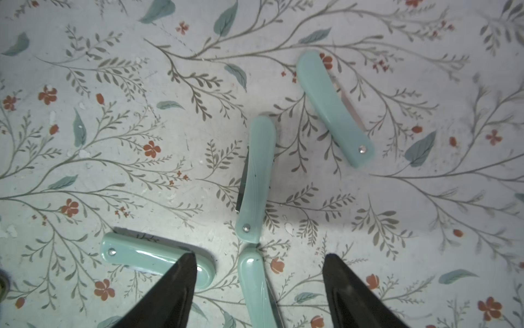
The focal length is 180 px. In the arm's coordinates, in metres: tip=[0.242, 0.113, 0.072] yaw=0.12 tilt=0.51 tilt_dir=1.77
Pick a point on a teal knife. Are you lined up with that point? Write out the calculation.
Teal knife: at (257, 284)
Spot straight below the gripper: (263, 227)
Gap right in the picture ≈ -0.006 m
Gap up in the picture ≈ -0.046 m
Picture right, in the arm's axes = (cos(yaw), sin(yaw)) = (cos(0.12), sin(0.12)) = (0.993, 0.120)
Picture up, in the arm's axes = (-sin(yaw), cos(yaw)) = (-0.120, 0.993)
Move = gap right · picture right + gap up · picture up = -0.006 · (0.993, 0.120) + (-0.046) · (-0.120, 0.993) = (0.000, -0.046) m
Target = tip + move = (0.242, 0.113) + (0.000, -0.046) = (0.242, 0.067) m
Length of the move = √(0.000² + (-0.046)²) = 0.046 m
Lined up (within 0.02 m)? 0.046 ≥ 0.02, so no
